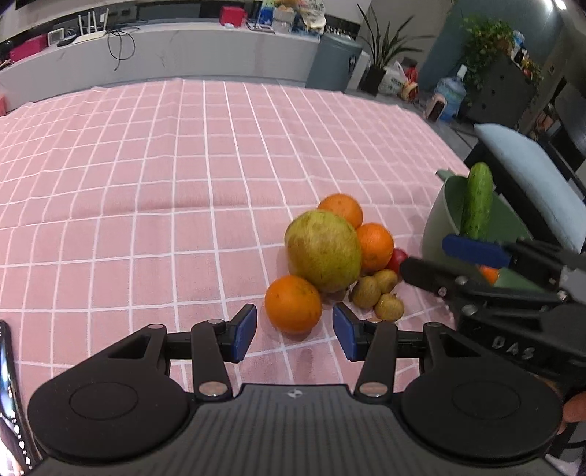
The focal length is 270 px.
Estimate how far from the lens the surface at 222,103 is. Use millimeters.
Somewhere near 388 mm.

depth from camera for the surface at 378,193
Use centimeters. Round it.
Roughly 35 cm.

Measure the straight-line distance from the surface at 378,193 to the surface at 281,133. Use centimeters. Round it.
The distance is about 16 cm.

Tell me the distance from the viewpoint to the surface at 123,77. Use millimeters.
Depth: 1108 mm.

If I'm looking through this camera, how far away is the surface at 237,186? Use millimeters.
Maybe 284 mm.

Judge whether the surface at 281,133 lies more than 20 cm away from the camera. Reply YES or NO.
YES.

